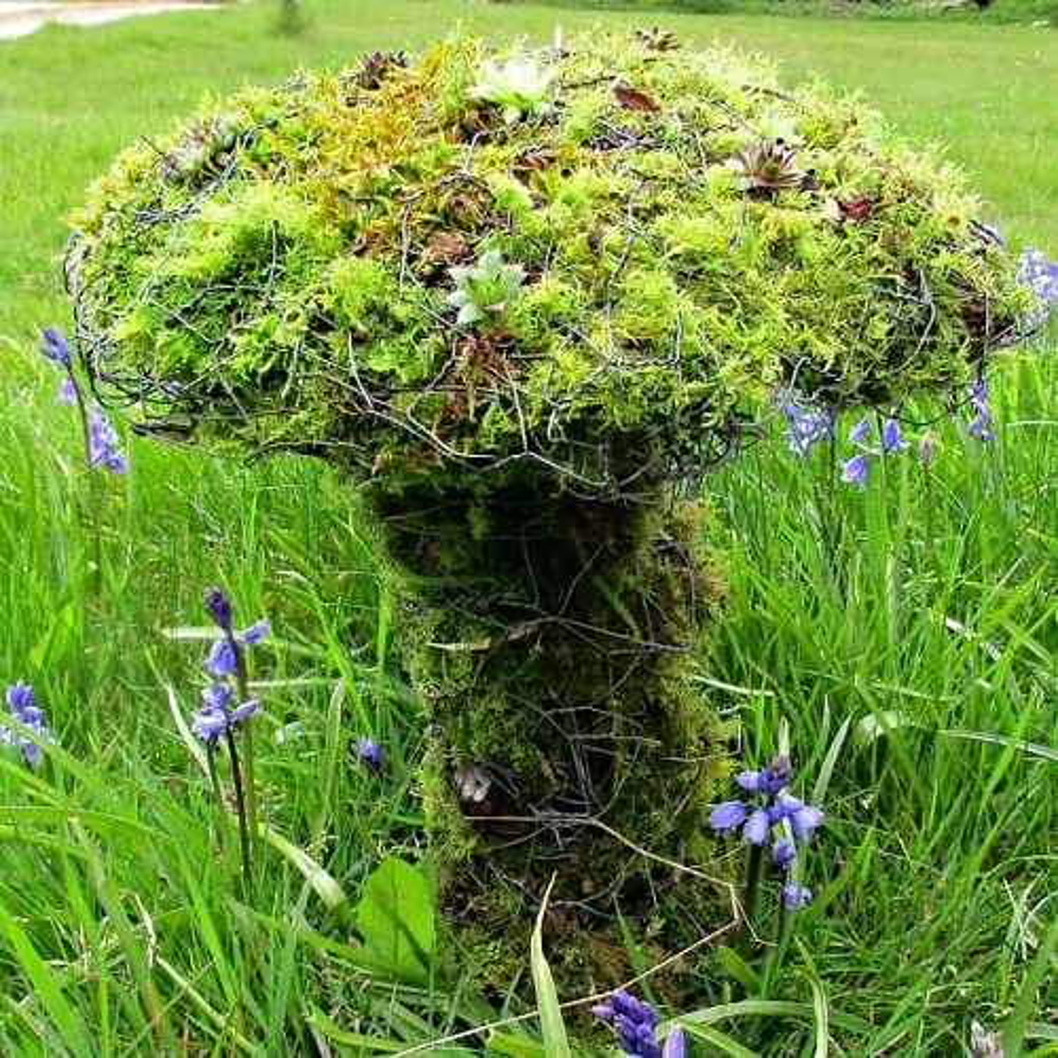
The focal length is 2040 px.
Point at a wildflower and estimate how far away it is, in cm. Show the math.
Pixel: (771, 817)
Endpoints: (750, 771), (807, 900)
Size in pixels = √((807 - 750)² + (900 - 771)²) = 141 px
Real size ≈ 6.5 cm
Depth = focal length · real size / size in pixels = 2040 · 6.5 / 141 = 94.0 cm
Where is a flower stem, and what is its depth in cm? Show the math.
Pixel: (246, 756)
Endpoints: (238, 644), (252, 858)
Size in pixels = √((252 - 238)² + (858 - 644)²) = 214 px
Real size ≈ 10.5 cm
Depth = focal length · real size / size in pixels = 2040 · 10.5 / 214 = 100.1 cm
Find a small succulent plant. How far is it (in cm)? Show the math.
Pixel: (515, 87)
Endpoints: (472, 85), (546, 94)
Size in pixels = √((546 - 472)² + (94 - 85)²) = 75 px
Real size ≈ 3.4 cm
Depth = focal length · real size / size in pixels = 2040 · 3.4 / 75 = 92.5 cm
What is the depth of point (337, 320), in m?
0.848
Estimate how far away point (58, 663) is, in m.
1.234
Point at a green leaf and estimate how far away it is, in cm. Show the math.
Pixel: (398, 919)
Endpoints: (388, 860), (409, 978)
Size in pixels = √((409 - 388)² + (978 - 860)²) = 120 px
Real size ≈ 6.1 cm
Depth = focal length · real size / size in pixels = 2040 · 6.1 / 120 = 103.7 cm
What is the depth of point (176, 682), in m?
1.255
